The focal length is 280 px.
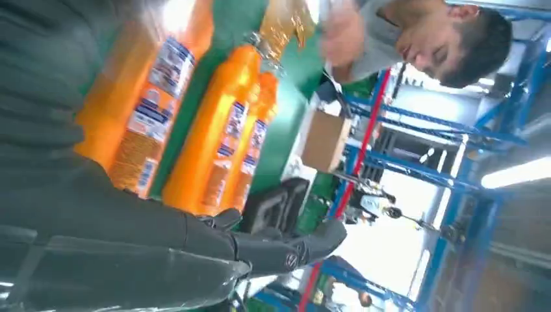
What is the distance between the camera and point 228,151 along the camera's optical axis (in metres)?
0.43

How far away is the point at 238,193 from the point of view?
51.5 centimetres

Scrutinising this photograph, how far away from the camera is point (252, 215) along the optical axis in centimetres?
71.7

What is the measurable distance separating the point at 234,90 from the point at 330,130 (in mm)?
699

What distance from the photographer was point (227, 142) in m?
0.42

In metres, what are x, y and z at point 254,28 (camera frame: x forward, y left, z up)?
(0.507, 0.039, 0.235)

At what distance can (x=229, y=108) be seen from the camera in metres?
0.41

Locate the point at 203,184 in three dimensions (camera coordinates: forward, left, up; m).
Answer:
(0.409, 0.106, -0.039)

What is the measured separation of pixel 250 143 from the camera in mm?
498

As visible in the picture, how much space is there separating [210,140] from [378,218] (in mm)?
4177

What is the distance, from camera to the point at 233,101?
418 mm

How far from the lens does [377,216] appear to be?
13.295 feet

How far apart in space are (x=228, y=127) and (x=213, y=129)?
0.077 ft

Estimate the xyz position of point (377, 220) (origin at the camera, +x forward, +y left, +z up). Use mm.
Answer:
(4166, -1513, -919)

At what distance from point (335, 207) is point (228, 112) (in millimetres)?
2381

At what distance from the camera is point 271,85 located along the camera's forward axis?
0.51 m
